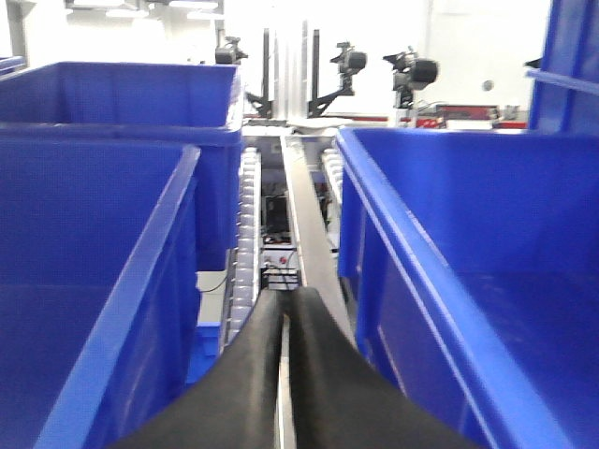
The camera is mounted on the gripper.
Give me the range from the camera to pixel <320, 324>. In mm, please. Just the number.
99
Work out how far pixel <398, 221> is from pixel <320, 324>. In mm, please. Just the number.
183
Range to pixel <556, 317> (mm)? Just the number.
458
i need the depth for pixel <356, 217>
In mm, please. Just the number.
459
